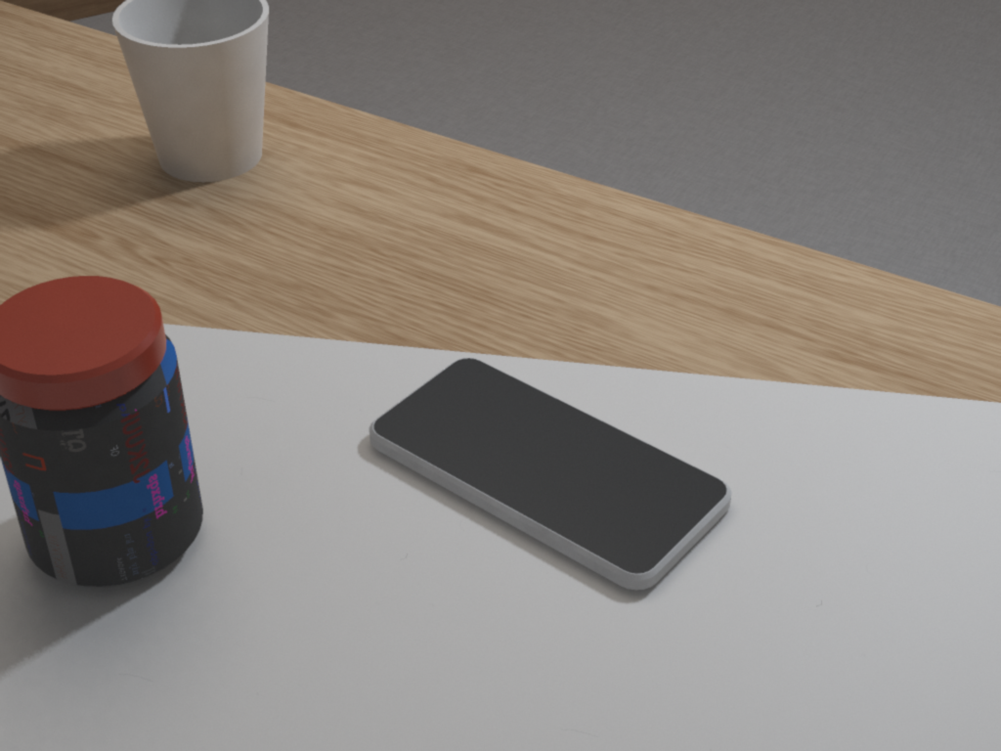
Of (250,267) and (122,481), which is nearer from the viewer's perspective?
(122,481)

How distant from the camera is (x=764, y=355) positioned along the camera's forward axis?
657 mm

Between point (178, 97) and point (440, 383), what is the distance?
0.739 ft

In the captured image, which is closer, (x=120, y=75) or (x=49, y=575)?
(x=49, y=575)

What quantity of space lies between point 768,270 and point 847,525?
17.7 centimetres

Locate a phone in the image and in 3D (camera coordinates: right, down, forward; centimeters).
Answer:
[553,471], at (2.1, 3.8, 58.3)

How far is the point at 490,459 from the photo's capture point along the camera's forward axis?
1.931 ft

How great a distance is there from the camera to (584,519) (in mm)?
561

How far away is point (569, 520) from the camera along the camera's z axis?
56.1cm

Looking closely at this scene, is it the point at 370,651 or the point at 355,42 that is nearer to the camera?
the point at 370,651

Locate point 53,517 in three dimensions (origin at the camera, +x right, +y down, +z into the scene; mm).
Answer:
(-157, 50, 517)

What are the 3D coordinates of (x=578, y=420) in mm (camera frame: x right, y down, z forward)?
(32, 19, 607)

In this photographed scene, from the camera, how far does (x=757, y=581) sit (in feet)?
1.795

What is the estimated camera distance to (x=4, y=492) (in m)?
0.586

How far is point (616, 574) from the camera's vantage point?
21.32 inches

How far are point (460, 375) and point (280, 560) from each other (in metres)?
0.123

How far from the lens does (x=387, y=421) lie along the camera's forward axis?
607 millimetres
